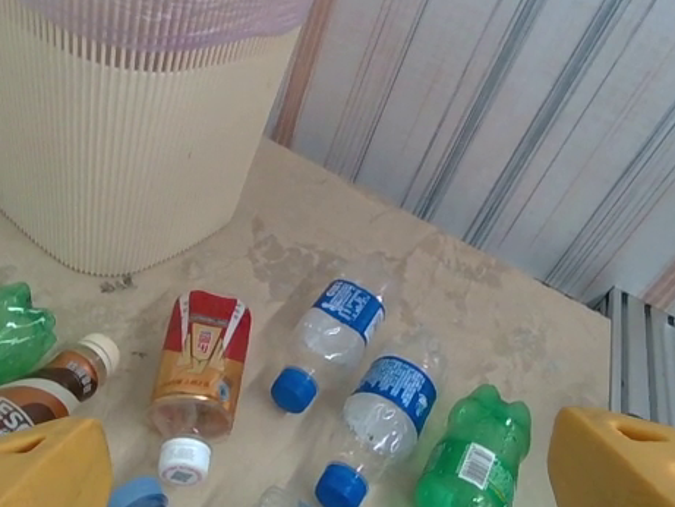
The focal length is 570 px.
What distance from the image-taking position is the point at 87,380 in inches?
14.56

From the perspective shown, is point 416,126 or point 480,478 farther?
point 416,126

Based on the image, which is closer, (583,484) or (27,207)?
(583,484)

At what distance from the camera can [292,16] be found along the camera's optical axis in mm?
404

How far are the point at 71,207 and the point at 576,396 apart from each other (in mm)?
480

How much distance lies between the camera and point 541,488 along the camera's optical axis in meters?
0.462

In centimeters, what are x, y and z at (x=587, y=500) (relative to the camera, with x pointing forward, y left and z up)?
(8.5, -3.6, -3.6)

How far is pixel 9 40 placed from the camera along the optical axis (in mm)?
351

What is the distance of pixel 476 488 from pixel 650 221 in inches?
17.37

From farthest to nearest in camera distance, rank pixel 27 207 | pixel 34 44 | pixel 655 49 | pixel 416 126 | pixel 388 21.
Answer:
pixel 416 126, pixel 388 21, pixel 655 49, pixel 27 207, pixel 34 44

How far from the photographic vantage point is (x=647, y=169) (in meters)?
0.637

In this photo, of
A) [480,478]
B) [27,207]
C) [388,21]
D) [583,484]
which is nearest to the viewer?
[583,484]

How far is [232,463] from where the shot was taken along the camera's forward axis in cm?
39.3

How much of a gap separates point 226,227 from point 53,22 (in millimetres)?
278

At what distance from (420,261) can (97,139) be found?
0.374m

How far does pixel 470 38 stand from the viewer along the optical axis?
2.101 feet

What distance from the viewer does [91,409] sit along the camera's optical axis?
38.9 centimetres

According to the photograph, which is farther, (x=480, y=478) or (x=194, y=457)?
(x=480, y=478)

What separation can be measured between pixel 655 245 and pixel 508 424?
37.9 cm

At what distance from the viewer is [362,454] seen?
388 mm

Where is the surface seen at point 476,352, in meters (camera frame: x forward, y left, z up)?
(0.556, -0.133, -0.094)

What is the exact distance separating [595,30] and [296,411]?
48.8 cm

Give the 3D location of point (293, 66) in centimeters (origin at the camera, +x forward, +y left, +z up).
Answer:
(74.0, 5.8, 24.6)
